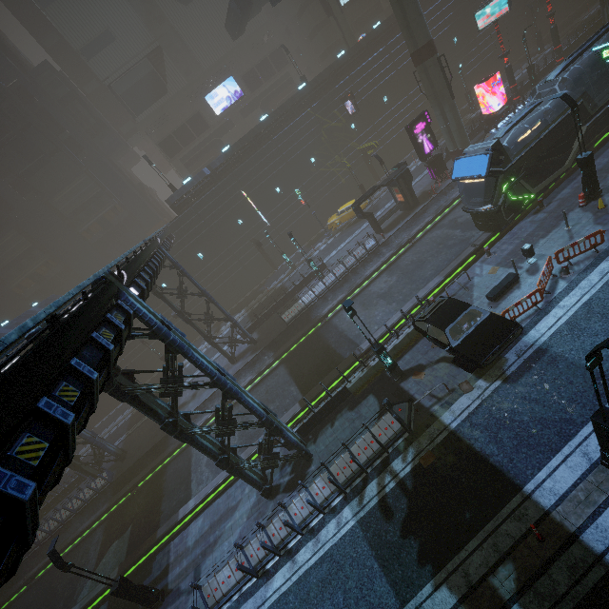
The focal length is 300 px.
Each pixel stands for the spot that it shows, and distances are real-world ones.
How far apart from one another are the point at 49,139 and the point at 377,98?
1624 inches

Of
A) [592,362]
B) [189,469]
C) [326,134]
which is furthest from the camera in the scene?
[326,134]

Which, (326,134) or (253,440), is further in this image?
(326,134)

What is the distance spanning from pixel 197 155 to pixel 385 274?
121 feet

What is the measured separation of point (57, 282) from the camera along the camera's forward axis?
44438 mm

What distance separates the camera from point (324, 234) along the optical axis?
38.0 metres

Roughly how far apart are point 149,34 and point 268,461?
53.7 meters

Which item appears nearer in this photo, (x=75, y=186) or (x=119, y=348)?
(x=119, y=348)

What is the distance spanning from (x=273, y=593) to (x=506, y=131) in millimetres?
25150

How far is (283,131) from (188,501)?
36.2 meters

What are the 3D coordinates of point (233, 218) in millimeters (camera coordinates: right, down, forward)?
(-8425, -10234, 36188)

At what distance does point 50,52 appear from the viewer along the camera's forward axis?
1567 inches

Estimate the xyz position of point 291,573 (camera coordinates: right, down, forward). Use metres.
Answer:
(-0.49, 10.26, 11.62)

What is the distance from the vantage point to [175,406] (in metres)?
11.9

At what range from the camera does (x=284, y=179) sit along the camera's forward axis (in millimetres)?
36812

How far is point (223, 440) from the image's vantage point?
1408cm

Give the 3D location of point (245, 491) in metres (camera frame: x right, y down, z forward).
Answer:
(-3.10, 9.75, 15.88)

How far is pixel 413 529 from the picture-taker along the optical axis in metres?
10.3

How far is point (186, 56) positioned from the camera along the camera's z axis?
4225 centimetres

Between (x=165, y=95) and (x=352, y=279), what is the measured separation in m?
39.5

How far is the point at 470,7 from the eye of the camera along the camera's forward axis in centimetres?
3834

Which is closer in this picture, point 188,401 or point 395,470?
point 395,470

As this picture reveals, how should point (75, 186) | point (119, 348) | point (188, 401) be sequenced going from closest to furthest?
1. point (119, 348)
2. point (188, 401)
3. point (75, 186)
